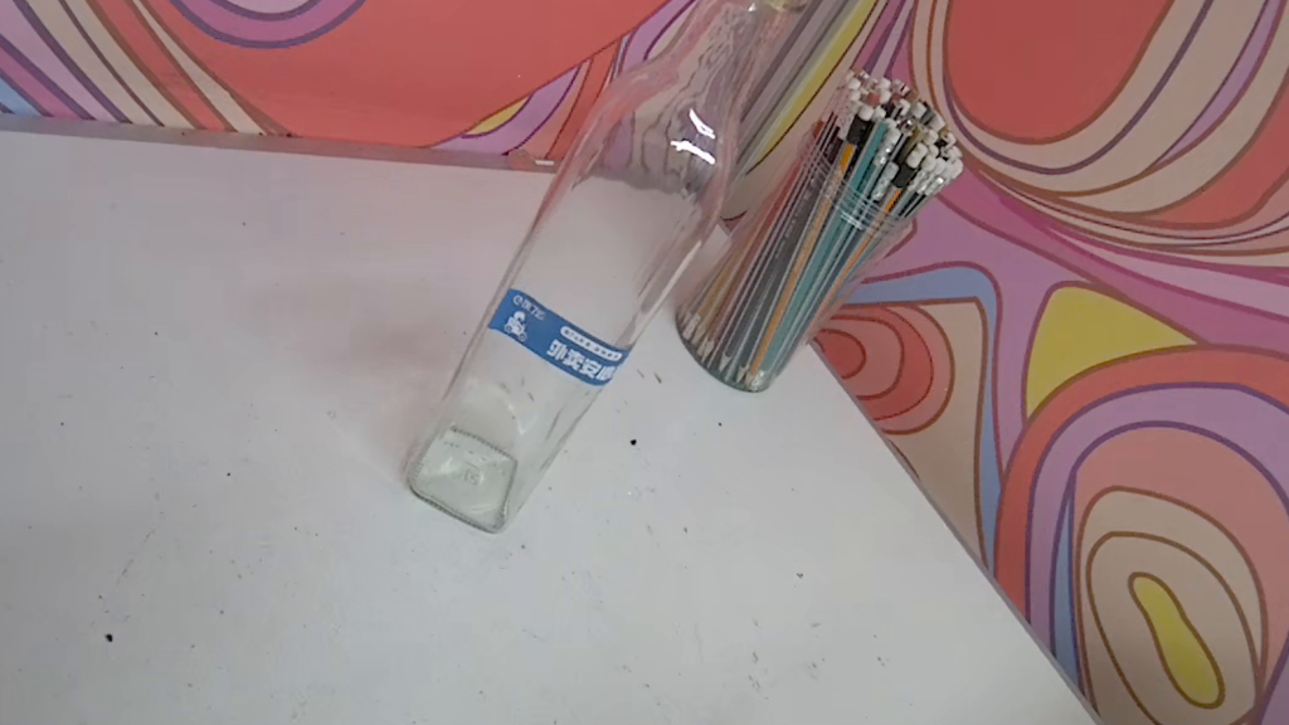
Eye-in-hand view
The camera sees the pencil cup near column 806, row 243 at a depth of 51.6 cm.
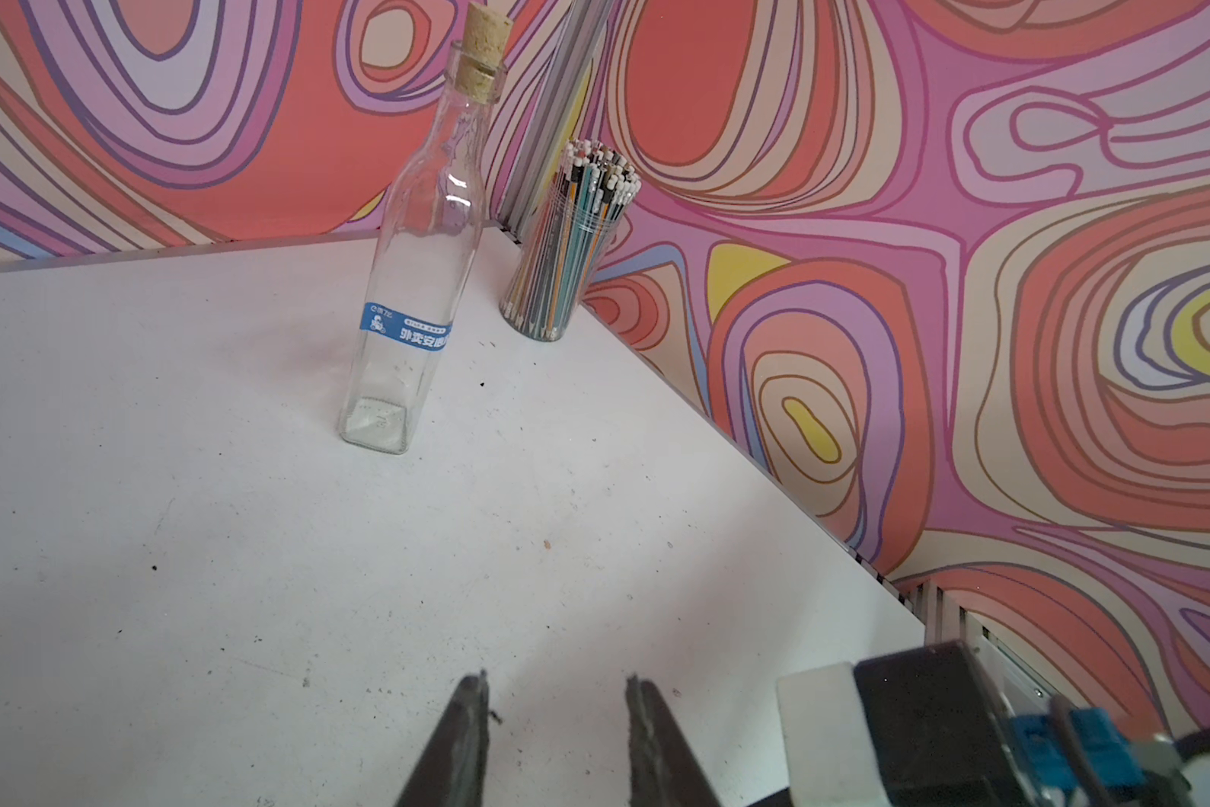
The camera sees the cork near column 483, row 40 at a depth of 24.2 cm.
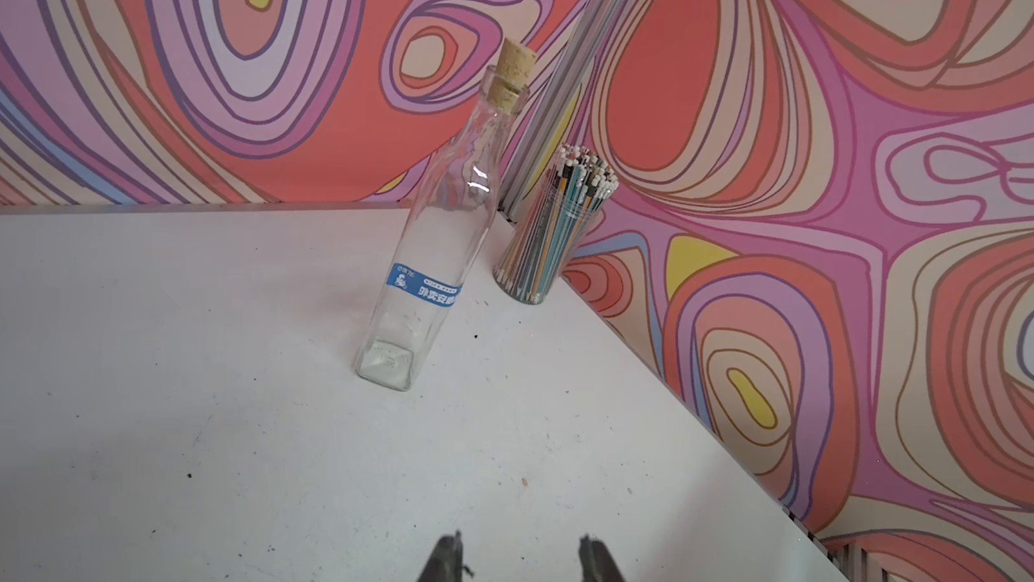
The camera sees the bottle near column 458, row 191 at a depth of 29.4 cm.
